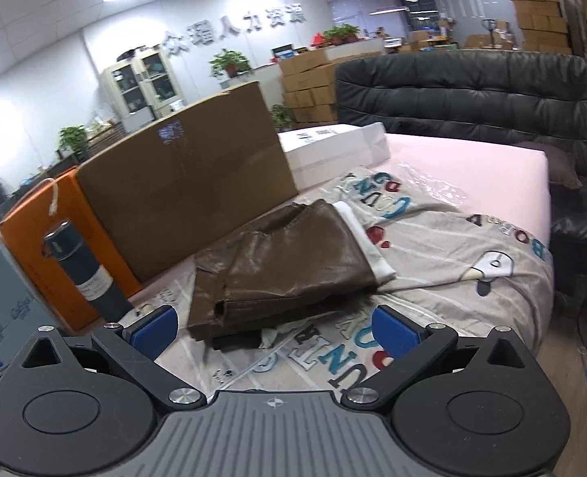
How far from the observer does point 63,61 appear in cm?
242.4

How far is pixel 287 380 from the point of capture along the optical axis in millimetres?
311

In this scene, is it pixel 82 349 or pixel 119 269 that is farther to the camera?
pixel 119 269

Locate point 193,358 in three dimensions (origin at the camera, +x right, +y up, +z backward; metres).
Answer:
(-0.135, -0.163, -0.373)

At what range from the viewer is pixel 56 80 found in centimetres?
245.1

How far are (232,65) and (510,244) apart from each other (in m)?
2.948

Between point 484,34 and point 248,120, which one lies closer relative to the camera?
point 248,120

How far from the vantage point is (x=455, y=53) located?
1149mm

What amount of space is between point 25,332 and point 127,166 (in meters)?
0.382

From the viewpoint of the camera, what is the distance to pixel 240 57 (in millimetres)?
2542

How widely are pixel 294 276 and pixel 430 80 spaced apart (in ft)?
4.901

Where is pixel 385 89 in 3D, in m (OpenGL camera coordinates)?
(0.552, 0.871, -1.571)

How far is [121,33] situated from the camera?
2753 millimetres

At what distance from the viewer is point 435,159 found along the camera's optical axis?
639mm

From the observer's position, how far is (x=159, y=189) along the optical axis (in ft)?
1.764

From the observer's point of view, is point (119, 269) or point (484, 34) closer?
point (119, 269)

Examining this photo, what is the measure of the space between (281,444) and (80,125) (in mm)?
4037

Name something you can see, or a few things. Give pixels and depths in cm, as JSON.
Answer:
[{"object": "printed sheet", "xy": [445, 258], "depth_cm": 35.4}, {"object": "table", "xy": [486, 168], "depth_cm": 54.3}]
